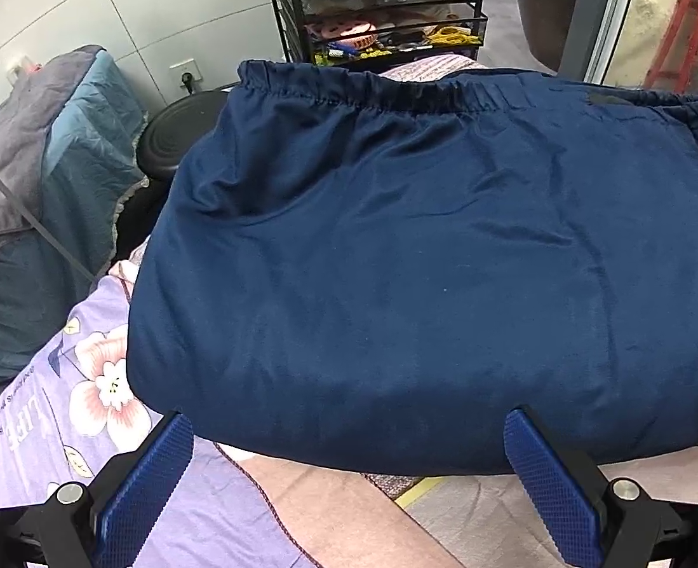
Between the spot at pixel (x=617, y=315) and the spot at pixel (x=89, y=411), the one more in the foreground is the spot at pixel (x=617, y=315).
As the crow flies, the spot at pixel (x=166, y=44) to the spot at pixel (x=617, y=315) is 132.7cm.
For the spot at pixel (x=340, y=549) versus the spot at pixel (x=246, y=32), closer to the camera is the spot at pixel (x=340, y=549).
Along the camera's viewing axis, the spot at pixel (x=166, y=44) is 96.6cm out.
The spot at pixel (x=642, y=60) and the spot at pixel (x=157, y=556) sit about 229.6cm from each other.
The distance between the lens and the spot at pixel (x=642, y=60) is 120.8cm.
